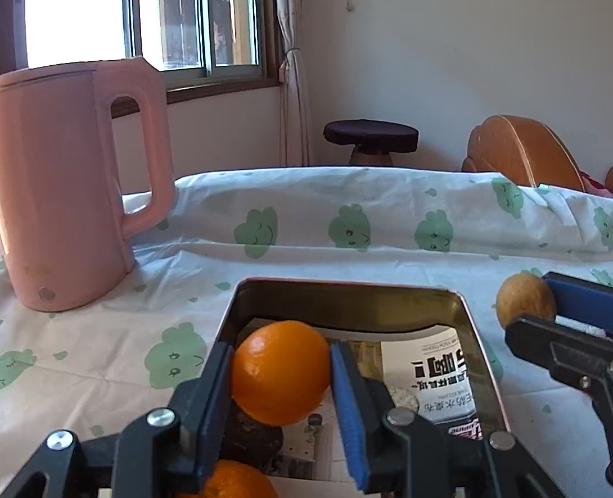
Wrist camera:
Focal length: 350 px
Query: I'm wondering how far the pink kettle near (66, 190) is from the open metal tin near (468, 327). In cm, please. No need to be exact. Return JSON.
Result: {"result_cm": 31}
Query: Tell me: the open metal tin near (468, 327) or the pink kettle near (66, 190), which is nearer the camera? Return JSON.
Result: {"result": "open metal tin"}
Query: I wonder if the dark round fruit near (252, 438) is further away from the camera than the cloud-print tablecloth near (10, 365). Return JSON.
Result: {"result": false}
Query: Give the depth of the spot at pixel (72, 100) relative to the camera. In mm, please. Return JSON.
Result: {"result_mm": 206}
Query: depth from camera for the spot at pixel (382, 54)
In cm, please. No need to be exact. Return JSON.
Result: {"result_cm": 210}
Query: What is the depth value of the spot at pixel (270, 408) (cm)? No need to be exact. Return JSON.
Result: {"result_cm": 10}
